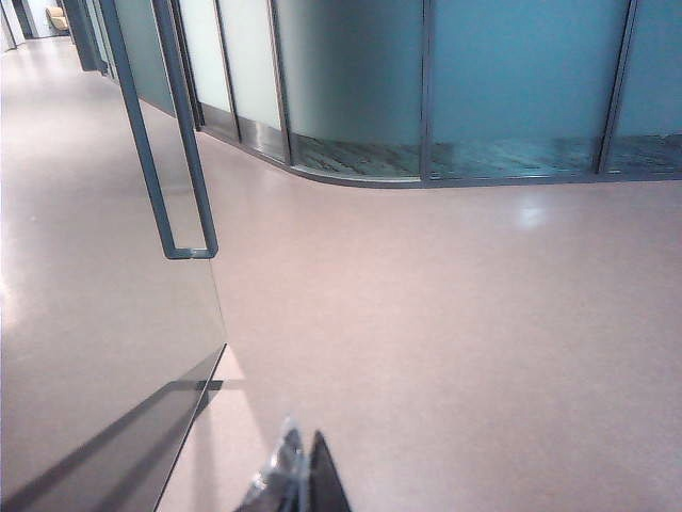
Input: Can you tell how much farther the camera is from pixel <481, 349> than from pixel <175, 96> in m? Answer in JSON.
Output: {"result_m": 0.34}
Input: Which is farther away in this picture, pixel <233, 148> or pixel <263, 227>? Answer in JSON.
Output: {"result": "pixel <233, 148>"}
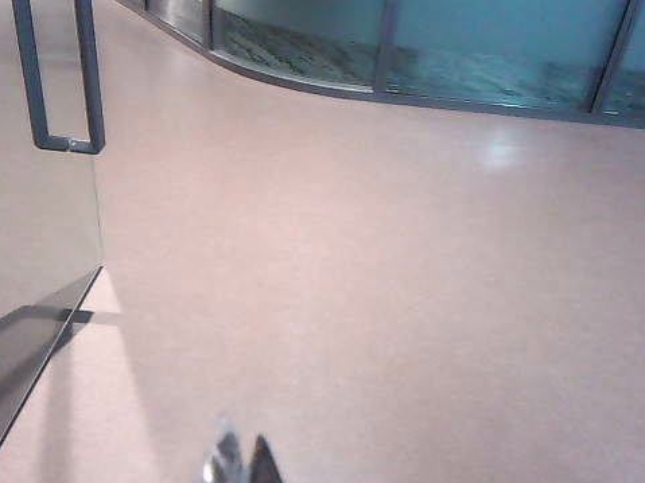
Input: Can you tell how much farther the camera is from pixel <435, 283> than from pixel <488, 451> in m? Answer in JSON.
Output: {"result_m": 0.45}
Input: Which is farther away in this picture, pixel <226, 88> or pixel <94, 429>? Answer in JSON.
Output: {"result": "pixel <226, 88>"}
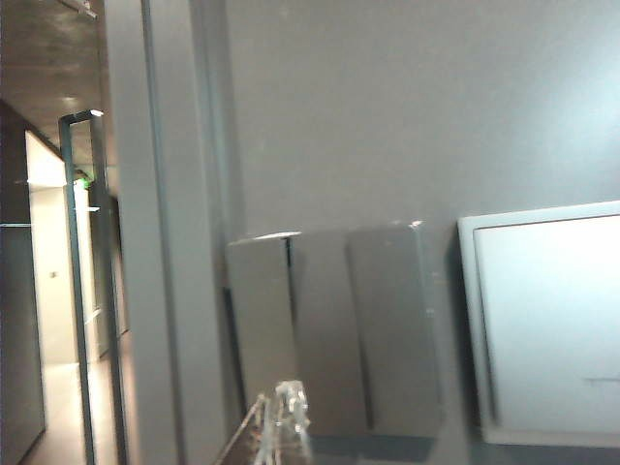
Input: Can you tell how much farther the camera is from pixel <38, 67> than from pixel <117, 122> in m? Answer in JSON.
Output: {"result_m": 2.02}
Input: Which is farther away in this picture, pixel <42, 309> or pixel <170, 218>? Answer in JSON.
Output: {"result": "pixel <42, 309>"}
